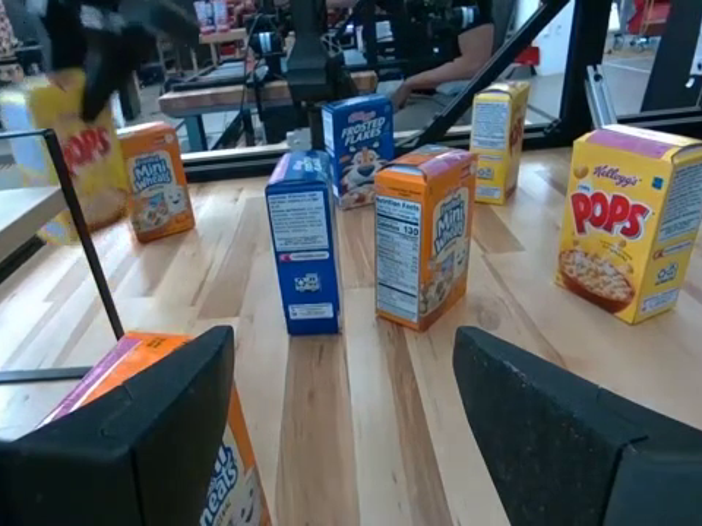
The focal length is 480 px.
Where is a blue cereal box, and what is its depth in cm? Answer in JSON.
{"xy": [357, 117], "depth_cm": 53.9}
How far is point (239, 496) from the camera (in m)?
0.192
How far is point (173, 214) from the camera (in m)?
0.568
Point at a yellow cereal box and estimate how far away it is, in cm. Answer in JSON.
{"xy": [644, 170], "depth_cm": 29.9}
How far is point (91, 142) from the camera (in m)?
0.389
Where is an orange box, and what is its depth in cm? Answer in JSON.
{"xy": [160, 202], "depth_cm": 55.4}
